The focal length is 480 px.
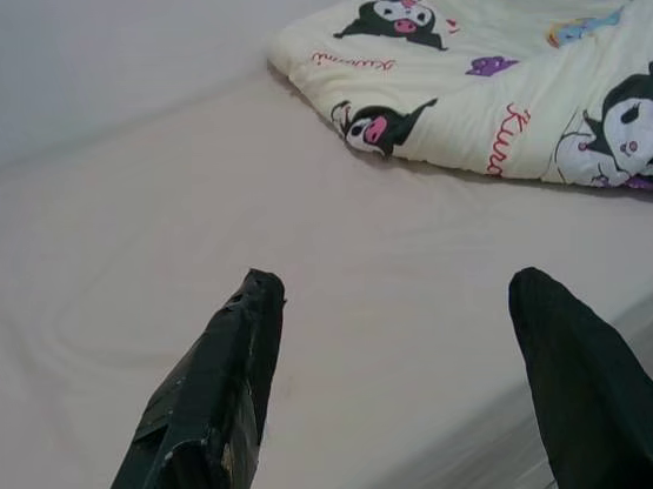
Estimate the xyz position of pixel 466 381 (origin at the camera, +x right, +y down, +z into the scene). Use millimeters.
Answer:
(137, 134, 465)

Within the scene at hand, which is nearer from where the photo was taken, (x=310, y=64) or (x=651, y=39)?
(x=651, y=39)

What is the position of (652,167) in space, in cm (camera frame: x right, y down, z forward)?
(38.1, -9.0, 54.4)

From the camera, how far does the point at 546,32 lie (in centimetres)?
85.6

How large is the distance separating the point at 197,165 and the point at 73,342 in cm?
35.4

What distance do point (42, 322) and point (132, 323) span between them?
0.12 meters

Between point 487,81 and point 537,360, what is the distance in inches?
25.84

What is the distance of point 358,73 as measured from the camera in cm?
83.3

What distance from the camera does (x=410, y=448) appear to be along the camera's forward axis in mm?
433

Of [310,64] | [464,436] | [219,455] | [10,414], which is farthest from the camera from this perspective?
[310,64]

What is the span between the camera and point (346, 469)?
0.43m

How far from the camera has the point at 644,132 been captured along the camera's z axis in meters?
0.55

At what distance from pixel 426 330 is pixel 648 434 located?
0.46 m

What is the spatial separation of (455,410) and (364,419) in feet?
0.28

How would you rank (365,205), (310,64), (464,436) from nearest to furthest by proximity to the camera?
(464,436) → (365,205) → (310,64)

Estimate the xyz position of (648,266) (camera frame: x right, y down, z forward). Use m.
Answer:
(0.359, 0.024, 0.519)

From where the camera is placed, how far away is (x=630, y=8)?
25.84 inches

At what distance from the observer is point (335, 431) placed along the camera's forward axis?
1.478 ft

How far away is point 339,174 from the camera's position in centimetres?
73.1

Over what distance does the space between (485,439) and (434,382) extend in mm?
71

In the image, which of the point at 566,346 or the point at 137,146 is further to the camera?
the point at 137,146

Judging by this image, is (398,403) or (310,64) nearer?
(398,403)

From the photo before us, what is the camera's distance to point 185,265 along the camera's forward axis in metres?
0.65
